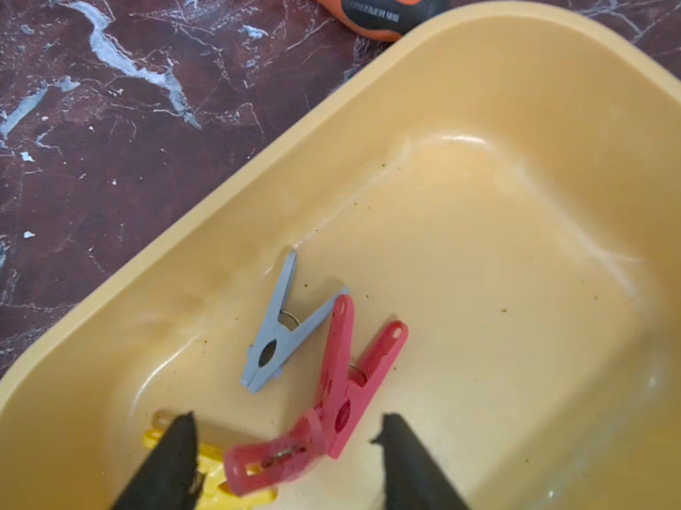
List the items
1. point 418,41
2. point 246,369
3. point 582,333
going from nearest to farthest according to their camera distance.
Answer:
point 418,41
point 246,369
point 582,333

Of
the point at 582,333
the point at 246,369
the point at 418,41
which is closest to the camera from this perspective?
the point at 418,41

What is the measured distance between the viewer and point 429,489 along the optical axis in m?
0.076

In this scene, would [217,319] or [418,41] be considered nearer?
[418,41]

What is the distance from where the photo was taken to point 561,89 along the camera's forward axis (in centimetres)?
14.9

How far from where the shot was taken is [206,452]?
155 millimetres

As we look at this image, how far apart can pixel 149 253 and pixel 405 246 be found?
11.0 centimetres

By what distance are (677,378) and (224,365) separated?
0.176 metres

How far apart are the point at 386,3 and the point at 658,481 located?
0.196m

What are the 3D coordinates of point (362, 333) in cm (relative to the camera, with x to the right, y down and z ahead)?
(0.7, 3.0, 17.2)

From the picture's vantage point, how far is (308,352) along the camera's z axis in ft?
0.555

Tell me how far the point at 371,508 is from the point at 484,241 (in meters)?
0.112

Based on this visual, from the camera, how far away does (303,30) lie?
200 mm

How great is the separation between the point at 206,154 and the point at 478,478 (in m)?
0.176

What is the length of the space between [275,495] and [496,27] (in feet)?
0.594

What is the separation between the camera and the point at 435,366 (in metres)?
0.173

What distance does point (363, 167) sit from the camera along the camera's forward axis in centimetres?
17.7

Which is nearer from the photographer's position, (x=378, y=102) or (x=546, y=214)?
(x=378, y=102)

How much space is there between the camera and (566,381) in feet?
0.577

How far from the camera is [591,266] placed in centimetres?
18.2

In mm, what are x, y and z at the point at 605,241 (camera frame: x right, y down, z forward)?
(108, -7, 180)

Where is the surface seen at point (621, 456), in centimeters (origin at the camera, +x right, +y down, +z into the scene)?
(10.0, 6.7, 16.5)

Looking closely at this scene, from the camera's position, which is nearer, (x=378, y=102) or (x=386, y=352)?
(x=378, y=102)
